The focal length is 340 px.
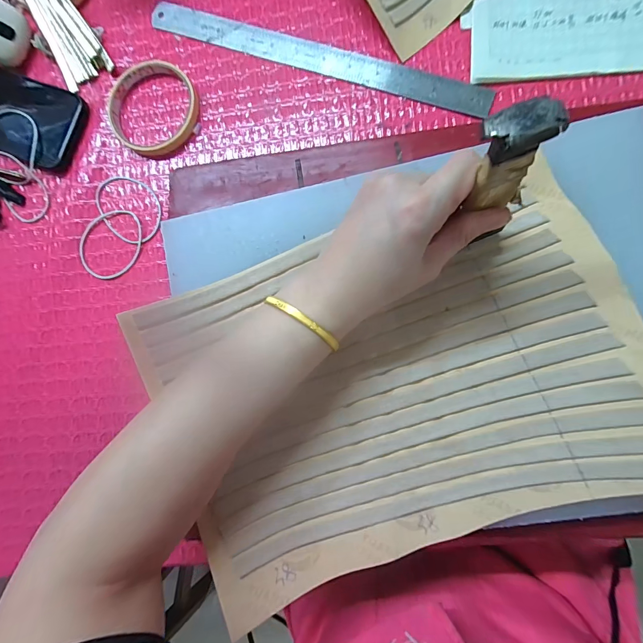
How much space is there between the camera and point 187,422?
6.99 inches

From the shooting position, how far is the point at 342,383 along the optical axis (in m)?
0.237

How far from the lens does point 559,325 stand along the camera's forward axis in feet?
0.699

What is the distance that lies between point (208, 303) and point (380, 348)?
0.421ft

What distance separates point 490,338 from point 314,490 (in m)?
0.162

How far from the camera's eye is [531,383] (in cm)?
21.8

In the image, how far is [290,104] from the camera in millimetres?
299

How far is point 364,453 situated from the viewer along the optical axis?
0.777 feet

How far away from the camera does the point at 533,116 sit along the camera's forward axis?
5.14 inches

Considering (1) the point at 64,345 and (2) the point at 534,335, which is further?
(1) the point at 64,345

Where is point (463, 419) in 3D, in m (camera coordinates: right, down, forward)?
(0.095, 0.066, 0.227)

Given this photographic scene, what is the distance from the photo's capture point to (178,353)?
236mm

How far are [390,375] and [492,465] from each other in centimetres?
8.8

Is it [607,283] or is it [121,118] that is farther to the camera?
[121,118]

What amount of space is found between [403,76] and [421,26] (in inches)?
1.79

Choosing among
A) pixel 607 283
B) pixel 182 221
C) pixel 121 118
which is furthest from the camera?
pixel 121 118

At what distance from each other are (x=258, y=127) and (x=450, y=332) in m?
0.243

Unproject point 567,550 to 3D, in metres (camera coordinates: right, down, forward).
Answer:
(0.259, 0.241, 0.354)

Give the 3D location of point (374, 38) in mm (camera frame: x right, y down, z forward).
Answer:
(46, -245, 291)

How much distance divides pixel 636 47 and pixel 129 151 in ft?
1.414

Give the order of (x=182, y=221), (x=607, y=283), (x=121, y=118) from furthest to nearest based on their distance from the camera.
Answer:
(x=121, y=118) → (x=182, y=221) → (x=607, y=283)

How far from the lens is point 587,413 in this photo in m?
0.206

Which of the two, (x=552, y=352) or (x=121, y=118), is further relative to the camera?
(x=121, y=118)
